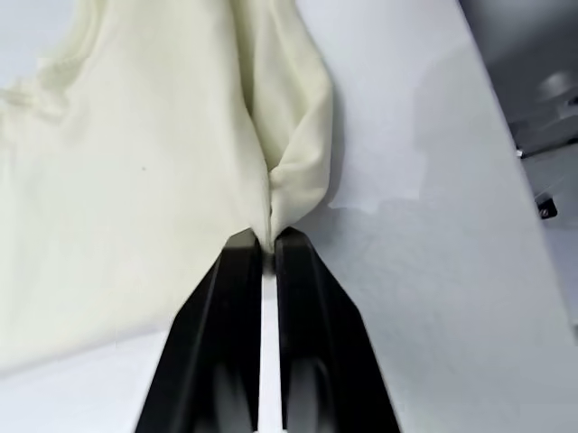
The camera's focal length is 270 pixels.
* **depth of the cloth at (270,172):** 0.099 m
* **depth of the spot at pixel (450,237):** 0.098 m
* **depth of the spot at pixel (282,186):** 0.095 m
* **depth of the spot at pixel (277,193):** 0.093 m
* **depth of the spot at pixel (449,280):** 0.097 m
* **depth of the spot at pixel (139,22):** 0.162 m
